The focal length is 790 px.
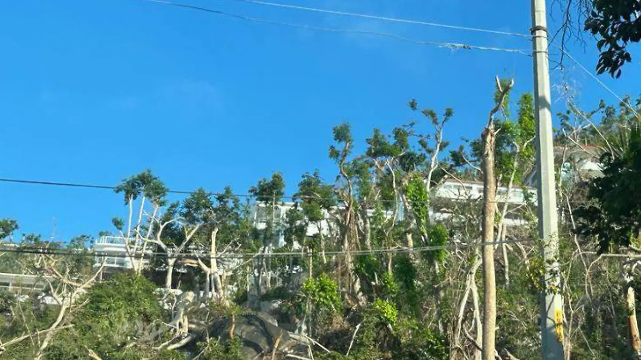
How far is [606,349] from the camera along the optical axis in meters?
22.6

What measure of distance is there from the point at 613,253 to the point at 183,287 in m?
31.5

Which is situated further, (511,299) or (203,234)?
(203,234)

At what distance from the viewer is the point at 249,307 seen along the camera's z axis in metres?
39.2

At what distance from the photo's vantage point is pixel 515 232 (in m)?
28.0

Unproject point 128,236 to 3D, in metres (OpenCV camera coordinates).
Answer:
(-9.65, 2.86, 40.03)

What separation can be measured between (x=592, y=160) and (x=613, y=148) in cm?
598

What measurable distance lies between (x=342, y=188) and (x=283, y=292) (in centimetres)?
776

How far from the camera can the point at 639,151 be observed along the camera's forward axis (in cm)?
760

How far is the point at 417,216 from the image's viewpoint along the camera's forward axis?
25.5 metres

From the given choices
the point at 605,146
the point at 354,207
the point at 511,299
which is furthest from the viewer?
the point at 354,207

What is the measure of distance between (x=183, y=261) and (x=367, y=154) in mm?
11990

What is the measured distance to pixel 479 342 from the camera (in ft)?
66.2

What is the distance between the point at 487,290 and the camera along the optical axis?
17062 mm

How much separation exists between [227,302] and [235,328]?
3432 mm

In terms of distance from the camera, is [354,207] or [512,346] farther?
[354,207]

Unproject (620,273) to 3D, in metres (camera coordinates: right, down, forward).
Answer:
(6.70, 2.09, 17.60)

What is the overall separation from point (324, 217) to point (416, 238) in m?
7.52

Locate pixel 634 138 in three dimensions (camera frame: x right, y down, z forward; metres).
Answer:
(3.70, -0.49, 9.29)

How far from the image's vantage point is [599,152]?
54.9 ft

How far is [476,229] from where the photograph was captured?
29.8 m

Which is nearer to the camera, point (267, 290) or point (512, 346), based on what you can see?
point (512, 346)

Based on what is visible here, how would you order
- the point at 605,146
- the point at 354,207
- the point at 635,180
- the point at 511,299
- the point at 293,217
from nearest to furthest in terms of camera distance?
the point at 635,180
the point at 605,146
the point at 511,299
the point at 354,207
the point at 293,217
